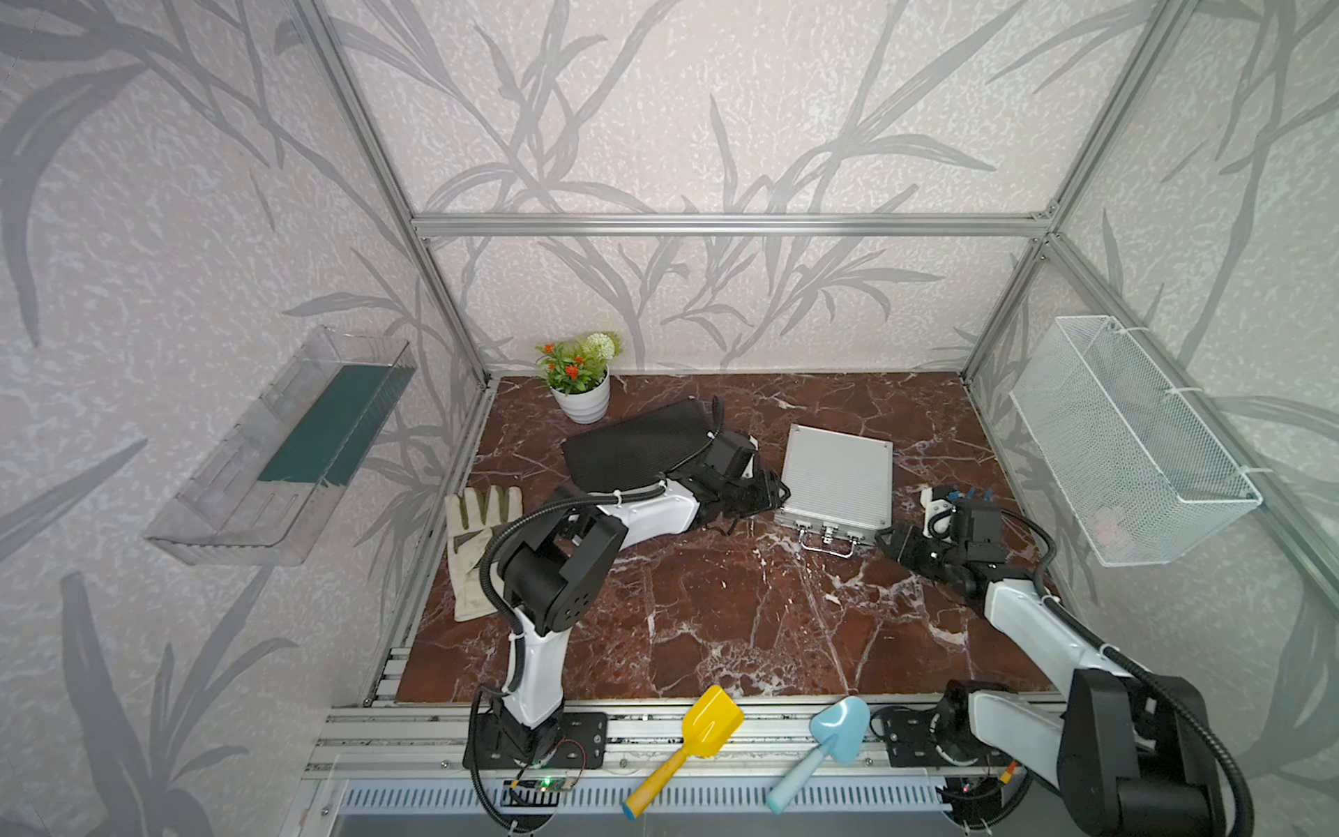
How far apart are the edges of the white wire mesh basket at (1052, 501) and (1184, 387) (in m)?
0.228
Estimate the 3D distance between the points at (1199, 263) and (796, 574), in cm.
74.2
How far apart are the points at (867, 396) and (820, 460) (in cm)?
27.7
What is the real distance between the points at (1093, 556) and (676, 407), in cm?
74.2
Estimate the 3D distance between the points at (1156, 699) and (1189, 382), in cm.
48.2
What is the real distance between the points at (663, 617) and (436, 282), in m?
0.788
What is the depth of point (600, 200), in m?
0.942
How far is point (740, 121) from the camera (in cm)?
84.5
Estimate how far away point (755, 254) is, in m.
1.035
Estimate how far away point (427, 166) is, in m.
0.892
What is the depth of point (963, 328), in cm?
117.6
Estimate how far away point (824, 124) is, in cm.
85.1
